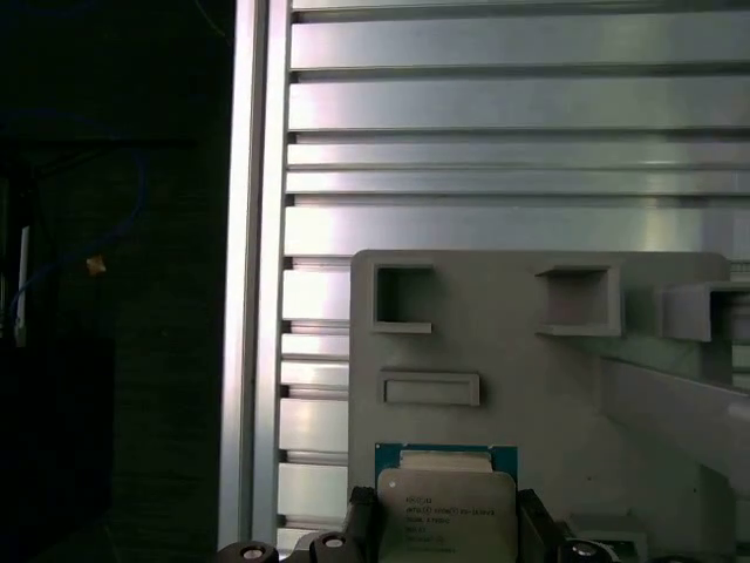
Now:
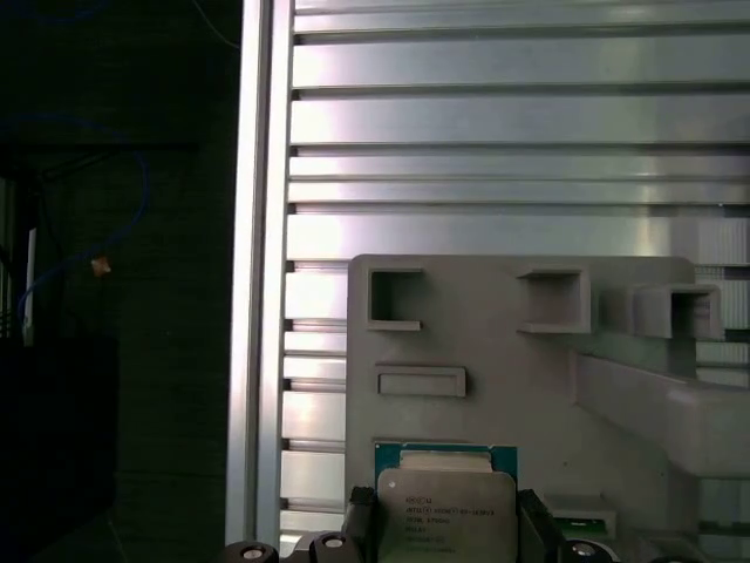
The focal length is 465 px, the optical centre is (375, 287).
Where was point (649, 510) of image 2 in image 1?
[681, 530]
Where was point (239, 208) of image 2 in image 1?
[232, 200]
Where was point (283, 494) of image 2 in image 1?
[280, 510]
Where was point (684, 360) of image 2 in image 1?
[719, 365]
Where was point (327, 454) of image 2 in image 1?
[328, 467]
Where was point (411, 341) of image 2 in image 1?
[420, 345]
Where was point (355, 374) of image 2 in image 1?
[359, 380]
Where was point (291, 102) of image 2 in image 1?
[289, 85]
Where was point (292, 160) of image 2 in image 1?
[290, 147]
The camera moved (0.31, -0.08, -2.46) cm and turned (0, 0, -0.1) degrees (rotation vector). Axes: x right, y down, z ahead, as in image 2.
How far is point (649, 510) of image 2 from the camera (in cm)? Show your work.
In image 1: (681, 530)
Lens distortion: small
Corrected for the turn = (681, 530) rotated by (0, 0, 0.1) degrees = (681, 531)
Disparity in x = 681 − 649 = 32 px
Pixels from centre = 681 − 375 = 306 px
Depth = (focal length × move right − pixels from centre × move ahead) / disparity = (465 × 0.31 − 306 × (-2.46)) / 32 = (144.15 − (-752.76)) / 32 = 896.91 / 32 = 28.0 cm
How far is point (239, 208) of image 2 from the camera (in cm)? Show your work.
In image 1: (232, 200)
Lens distortion: small
Corrected for the turn = (232, 200) rotated by (0, 0, 0.1) degrees = (232, 200)
Disparity in y = 200 − 208 = -8 px, too small to triangulate
Estimated depth ≈ 31.5 cm
